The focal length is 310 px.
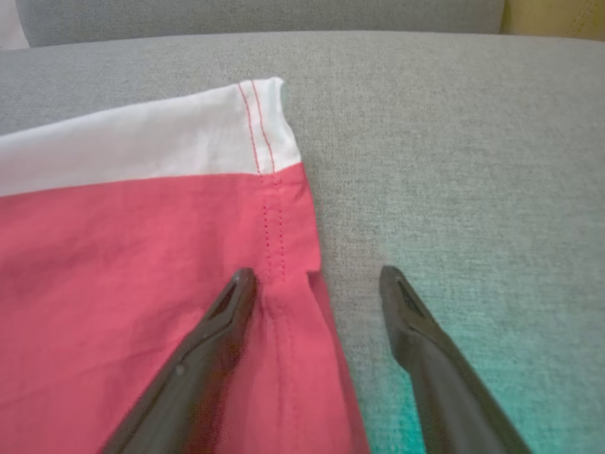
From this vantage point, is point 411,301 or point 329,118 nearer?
point 411,301

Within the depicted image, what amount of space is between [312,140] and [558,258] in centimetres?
9.7

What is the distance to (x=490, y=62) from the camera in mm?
154

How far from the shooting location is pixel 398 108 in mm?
137

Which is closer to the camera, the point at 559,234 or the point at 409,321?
the point at 409,321

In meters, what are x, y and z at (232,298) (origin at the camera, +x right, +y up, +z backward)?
(-0.020, -0.020, -0.088)

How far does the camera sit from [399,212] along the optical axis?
10.9 cm

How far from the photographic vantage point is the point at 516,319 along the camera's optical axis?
0.291 ft

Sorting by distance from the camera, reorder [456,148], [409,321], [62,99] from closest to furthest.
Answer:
[409,321]
[456,148]
[62,99]

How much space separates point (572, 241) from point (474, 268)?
38mm

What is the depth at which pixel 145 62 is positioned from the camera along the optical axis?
164 mm

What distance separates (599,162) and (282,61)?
14.5 centimetres

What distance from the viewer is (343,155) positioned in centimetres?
12.4

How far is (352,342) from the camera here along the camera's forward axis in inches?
3.34

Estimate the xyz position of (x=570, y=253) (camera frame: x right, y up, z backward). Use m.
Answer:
(0.089, -0.009, -0.098)

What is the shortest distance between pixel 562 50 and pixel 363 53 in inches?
4.09

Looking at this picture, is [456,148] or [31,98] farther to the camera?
[31,98]

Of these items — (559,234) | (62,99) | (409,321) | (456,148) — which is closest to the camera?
(409,321)

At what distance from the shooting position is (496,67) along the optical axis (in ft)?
0.50

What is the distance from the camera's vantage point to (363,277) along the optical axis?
0.318ft

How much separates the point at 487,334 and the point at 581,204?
0.06 meters

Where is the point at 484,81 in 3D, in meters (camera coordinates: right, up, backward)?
(0.084, 0.068, -0.145)
